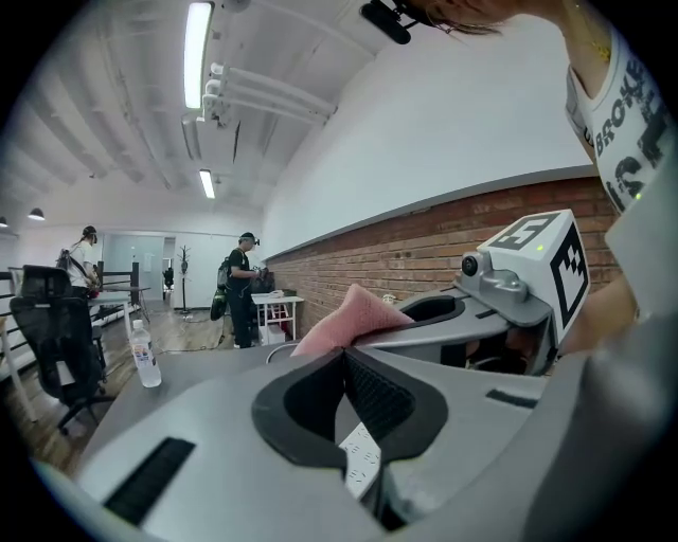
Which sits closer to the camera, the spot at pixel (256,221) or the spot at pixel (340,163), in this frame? spot at pixel (340,163)
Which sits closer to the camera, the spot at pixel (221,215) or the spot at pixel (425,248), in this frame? spot at pixel (425,248)
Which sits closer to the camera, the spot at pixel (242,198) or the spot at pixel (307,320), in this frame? spot at pixel (307,320)
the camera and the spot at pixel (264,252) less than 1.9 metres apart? nope
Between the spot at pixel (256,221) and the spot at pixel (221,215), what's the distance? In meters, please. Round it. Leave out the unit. 1.1
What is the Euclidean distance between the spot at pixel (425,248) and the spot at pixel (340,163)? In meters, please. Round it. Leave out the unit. 1.0
